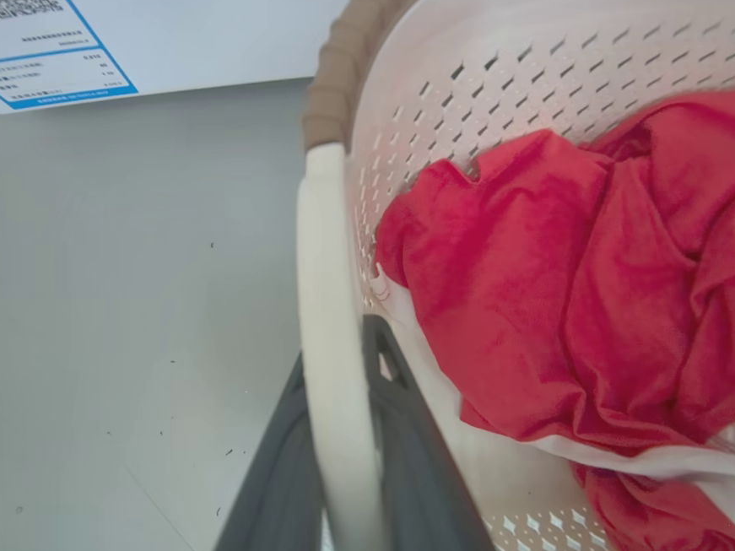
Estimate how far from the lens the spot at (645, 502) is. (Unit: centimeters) ~16.7 centimeters.
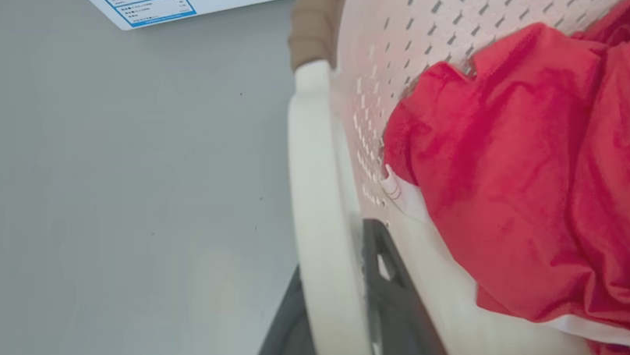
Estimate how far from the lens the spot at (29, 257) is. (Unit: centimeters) ~23.1 centimeters.
